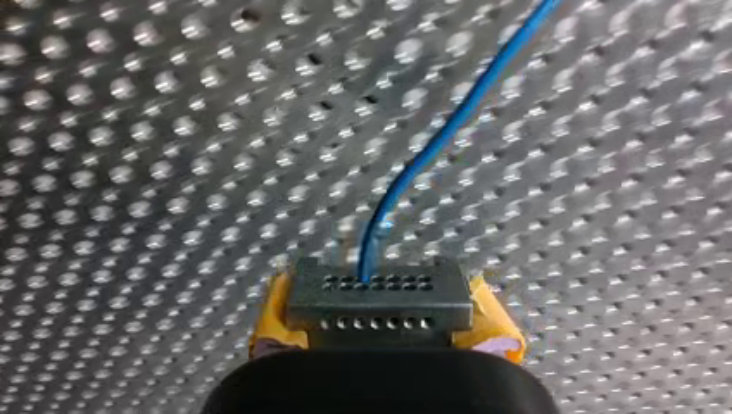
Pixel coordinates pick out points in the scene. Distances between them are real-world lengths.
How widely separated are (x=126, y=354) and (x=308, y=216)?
163 millimetres

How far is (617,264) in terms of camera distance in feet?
0.853

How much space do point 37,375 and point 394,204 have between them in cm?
27.2

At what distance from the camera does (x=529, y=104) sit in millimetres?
213

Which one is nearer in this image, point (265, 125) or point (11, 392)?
point (265, 125)

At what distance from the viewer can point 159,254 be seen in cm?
27.3

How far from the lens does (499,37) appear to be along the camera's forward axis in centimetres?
19.9

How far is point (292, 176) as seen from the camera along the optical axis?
0.787ft

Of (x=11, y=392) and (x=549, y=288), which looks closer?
(x=549, y=288)

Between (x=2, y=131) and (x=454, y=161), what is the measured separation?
0.204 m

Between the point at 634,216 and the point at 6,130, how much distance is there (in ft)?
0.949

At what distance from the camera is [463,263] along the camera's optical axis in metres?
0.266

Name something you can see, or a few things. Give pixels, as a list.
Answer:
- blue cable [449, 130]

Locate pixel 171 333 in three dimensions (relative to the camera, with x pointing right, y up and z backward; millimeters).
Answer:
(-116, -66, -309)

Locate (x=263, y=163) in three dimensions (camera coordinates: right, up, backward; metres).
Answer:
(-0.048, 0.027, -0.237)

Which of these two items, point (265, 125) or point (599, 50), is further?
point (265, 125)

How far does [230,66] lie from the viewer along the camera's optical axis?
211 millimetres

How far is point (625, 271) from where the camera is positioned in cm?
26.3
